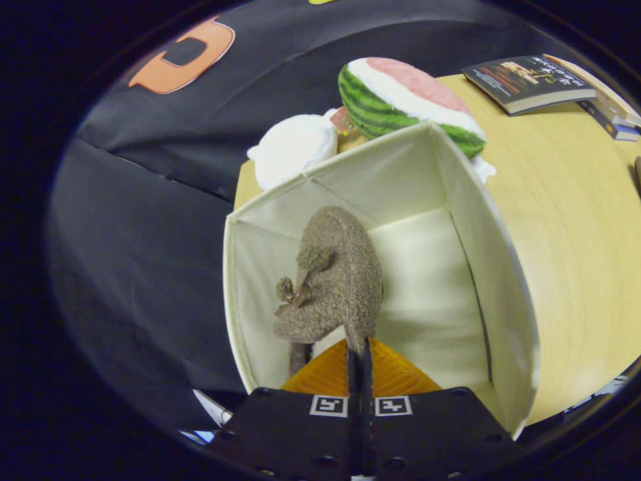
what is distance of the white plush at (292, 148) to the camera
Answer in mm. Write numbers in words.
three hundred six millimetres

Which sits in front relative to the camera, the surface at (464, 384) or the surface at (328, 384)?
the surface at (328, 384)

Measure how far the surface at (509, 149) and the watermelon plush at (402, 97) are from each other. Answer in mm. Write numbers in words.
one hundred eighty-six millimetres

